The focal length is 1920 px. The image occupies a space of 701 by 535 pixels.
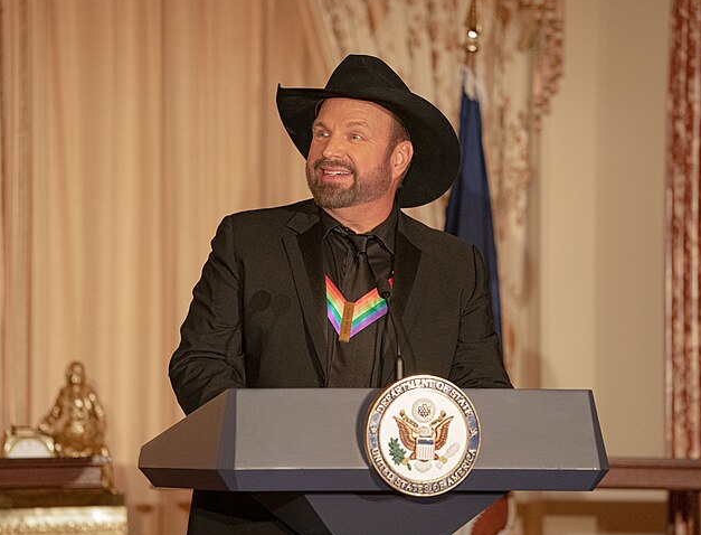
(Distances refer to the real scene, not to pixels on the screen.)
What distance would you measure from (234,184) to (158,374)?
0.92 metres

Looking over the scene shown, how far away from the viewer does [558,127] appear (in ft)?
29.0

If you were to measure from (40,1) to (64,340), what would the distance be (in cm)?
150

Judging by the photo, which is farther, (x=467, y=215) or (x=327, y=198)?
(x=467, y=215)

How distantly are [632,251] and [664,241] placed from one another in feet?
0.63

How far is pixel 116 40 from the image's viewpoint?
28.2 ft

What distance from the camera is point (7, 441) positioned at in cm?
746

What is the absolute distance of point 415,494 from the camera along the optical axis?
2687mm

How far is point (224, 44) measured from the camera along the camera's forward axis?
8.73 m

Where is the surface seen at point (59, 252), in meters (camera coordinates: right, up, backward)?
(-1.28, 0.07, -8.48)

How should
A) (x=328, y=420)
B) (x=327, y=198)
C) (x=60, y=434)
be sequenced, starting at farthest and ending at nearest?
(x=60, y=434)
(x=327, y=198)
(x=328, y=420)

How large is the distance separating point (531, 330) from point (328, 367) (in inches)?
208

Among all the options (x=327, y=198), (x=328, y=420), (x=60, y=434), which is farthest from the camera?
(x=60, y=434)

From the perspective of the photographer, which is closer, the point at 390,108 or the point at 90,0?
the point at 390,108

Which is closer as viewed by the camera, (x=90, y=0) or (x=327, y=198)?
(x=327, y=198)

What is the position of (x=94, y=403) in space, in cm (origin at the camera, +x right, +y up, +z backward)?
(-102, -54, -769)

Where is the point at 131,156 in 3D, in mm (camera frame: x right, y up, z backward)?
(-977, 496, -8565)

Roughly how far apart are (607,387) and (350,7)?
6.84 ft

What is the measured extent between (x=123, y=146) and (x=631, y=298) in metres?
2.39

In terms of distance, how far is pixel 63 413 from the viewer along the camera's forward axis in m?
7.60

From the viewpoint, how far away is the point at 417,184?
14.5 feet

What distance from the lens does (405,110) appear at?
402cm

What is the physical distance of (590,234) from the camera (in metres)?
8.80
